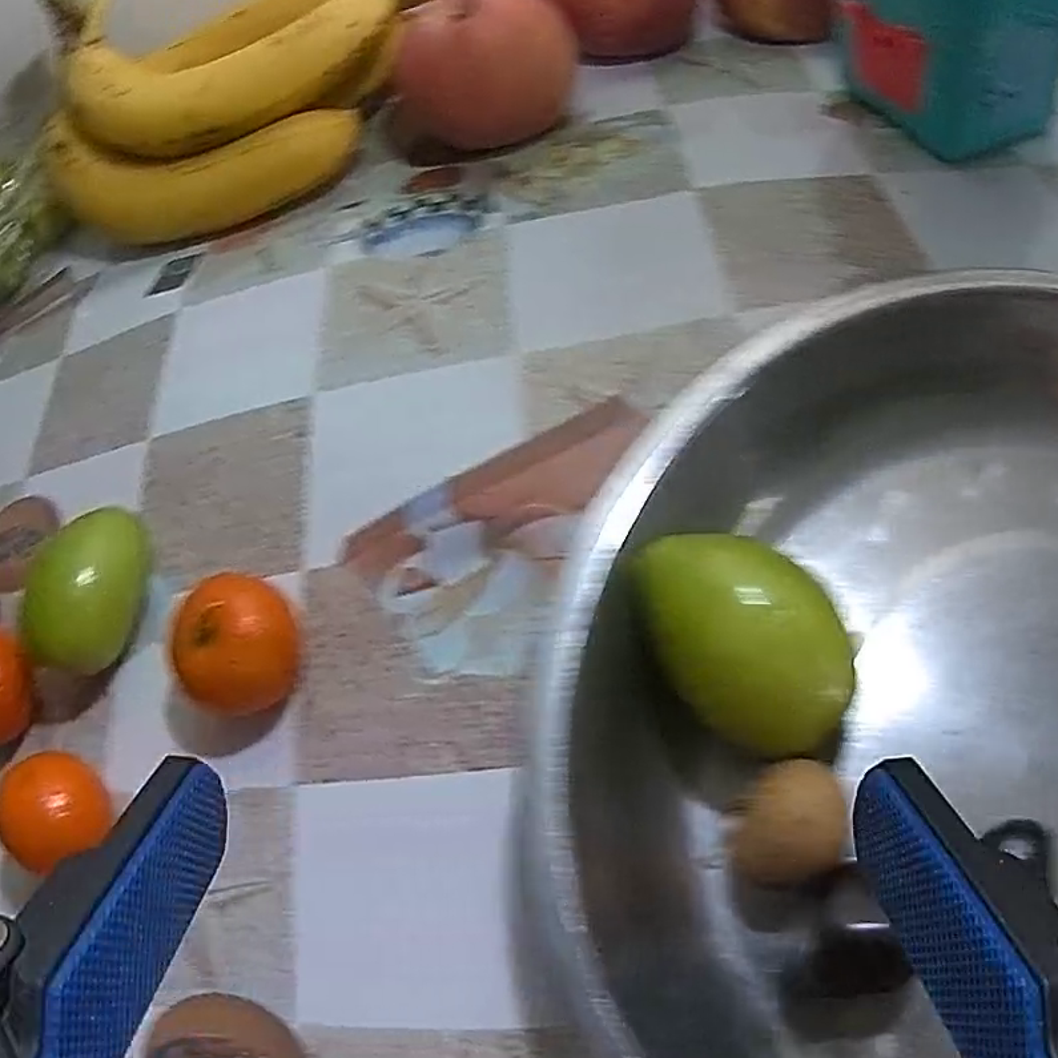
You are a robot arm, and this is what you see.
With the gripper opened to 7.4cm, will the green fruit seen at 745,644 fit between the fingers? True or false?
True.

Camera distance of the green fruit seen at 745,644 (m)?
0.153m.

